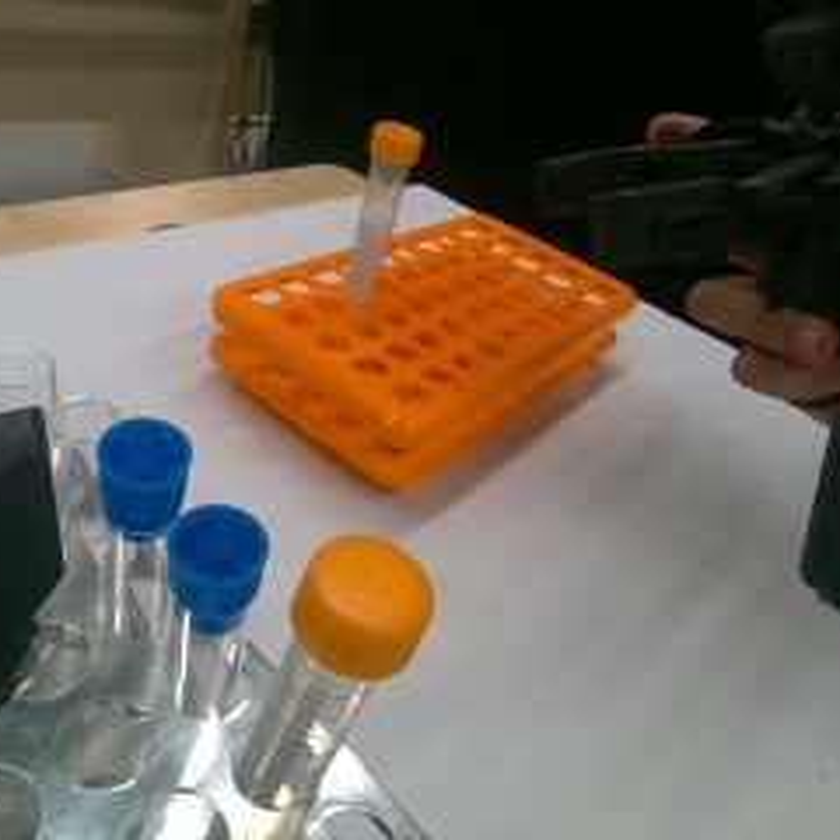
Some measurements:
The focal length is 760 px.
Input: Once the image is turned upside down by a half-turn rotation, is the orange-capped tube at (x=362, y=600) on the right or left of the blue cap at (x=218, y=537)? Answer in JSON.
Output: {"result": "left"}
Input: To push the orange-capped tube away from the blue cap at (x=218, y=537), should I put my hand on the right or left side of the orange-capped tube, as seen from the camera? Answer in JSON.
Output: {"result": "left"}
